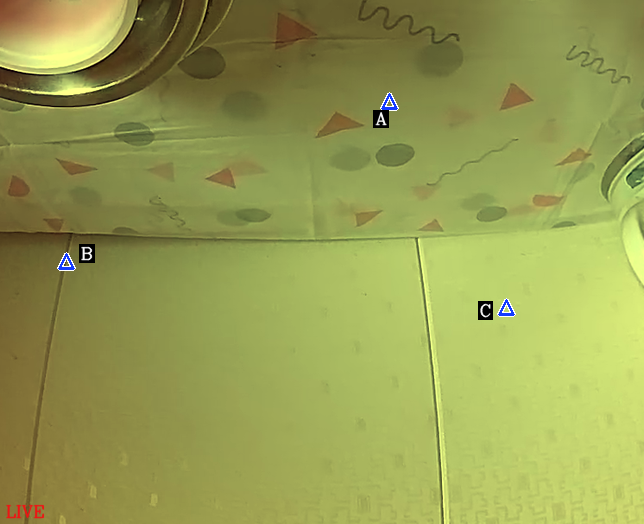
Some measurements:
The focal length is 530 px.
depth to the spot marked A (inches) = 14
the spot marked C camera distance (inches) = 20
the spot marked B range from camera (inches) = 22
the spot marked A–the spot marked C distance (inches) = 10
